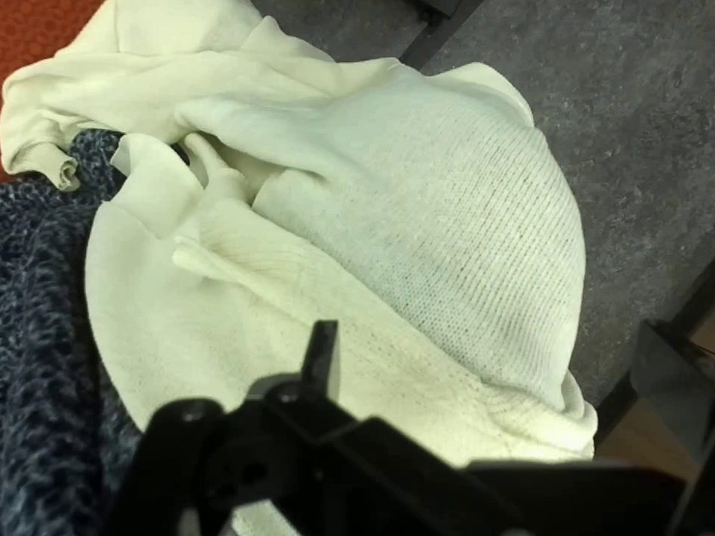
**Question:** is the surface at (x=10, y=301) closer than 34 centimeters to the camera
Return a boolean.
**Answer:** False

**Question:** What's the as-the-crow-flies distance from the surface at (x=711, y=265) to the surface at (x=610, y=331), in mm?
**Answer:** 278 millimeters.

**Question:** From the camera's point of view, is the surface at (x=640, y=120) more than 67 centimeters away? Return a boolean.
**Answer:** True

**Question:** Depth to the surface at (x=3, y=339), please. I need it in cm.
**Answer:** 48.3 centimeters.

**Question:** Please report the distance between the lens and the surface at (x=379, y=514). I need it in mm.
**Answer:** 85 millimeters.

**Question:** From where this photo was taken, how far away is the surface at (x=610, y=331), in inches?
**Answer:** 49.2 inches.

